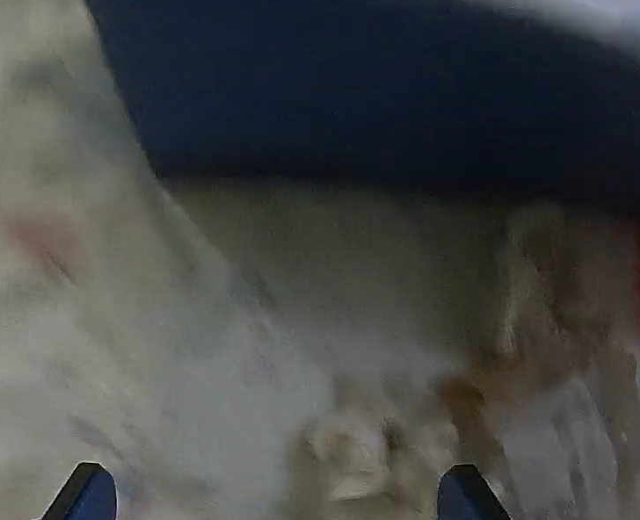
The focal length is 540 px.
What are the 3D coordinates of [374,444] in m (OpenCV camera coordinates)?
(0.016, 0.053, 0.148)

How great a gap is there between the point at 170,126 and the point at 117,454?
0.289 feet

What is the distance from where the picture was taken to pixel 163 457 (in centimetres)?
13.6

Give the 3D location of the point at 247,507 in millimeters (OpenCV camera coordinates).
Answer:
(-19, 67, 136)

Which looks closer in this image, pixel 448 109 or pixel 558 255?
pixel 448 109

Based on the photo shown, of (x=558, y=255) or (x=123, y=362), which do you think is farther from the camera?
(x=558, y=255)

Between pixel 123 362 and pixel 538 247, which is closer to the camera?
pixel 123 362

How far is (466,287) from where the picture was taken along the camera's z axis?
0.169 meters

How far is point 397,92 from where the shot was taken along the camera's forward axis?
0.087 metres

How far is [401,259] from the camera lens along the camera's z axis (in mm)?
167

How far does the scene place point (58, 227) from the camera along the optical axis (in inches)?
5.64

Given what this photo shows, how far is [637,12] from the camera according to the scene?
0.212m

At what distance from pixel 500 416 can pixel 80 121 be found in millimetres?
159

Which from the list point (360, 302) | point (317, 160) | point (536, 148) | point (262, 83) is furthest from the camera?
point (360, 302)

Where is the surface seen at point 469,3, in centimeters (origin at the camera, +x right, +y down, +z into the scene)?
(1.8, -3.1, 5.8)

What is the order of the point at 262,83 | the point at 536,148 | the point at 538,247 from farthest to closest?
the point at 538,247 → the point at 536,148 → the point at 262,83

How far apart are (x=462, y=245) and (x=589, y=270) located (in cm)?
5.5

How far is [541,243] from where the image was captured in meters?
0.181

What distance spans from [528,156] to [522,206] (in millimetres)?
63

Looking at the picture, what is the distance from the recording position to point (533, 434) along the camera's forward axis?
161 mm

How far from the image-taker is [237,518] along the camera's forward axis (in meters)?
0.134

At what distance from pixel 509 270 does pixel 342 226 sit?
0.194 ft

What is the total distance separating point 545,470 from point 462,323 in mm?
57
